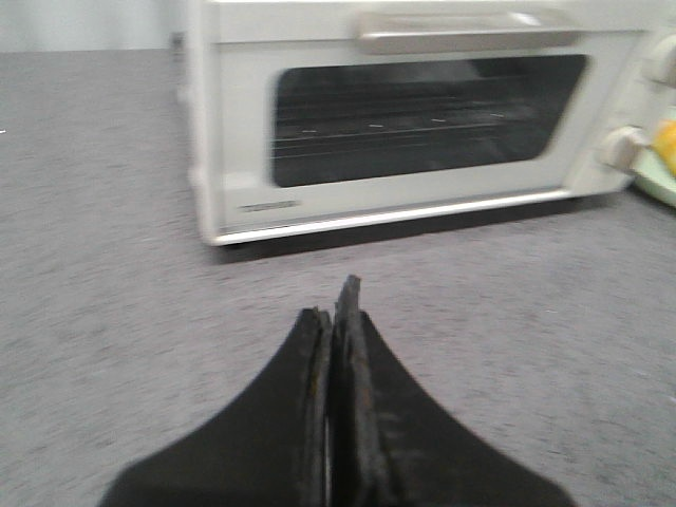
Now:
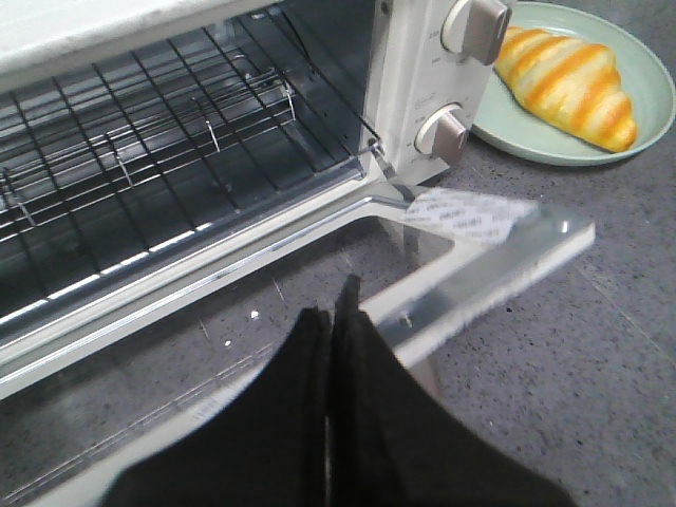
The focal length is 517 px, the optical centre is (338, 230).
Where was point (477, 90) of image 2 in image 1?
[655, 120]
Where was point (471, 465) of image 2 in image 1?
on the gripper
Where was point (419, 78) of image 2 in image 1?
[621, 89]
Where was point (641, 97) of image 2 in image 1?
out of view
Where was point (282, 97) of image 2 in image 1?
[484, 118]
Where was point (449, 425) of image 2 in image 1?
on the gripper
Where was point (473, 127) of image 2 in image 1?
[633, 172]
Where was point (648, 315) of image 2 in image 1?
out of view
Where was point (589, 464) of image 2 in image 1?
out of view
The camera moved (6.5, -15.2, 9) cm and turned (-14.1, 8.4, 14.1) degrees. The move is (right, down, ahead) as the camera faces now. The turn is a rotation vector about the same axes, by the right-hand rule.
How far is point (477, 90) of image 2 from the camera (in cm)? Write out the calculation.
In image 1: (655, 120)
Lens distortion: small
Without the rotation = (655, 120) rotated by (14.1, -8.4, -14.1) degrees = (533, -78)
Shift in y = -78 - 90 = -168 px
Pixels from centre = -78 - 230 = -308 px
Depth = (focal length * move down - pixels from centre * move ahead) / shift = (517 * (-15.2) - (-308) * 9) / (-168) = (-7858.4 - (-2772)) / (-168) = -5086.4 / (-168) = 30.3 cm
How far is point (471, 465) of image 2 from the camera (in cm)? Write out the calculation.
In image 1: it moves with the camera, so can't triangulate
Depth: about 6.3 cm
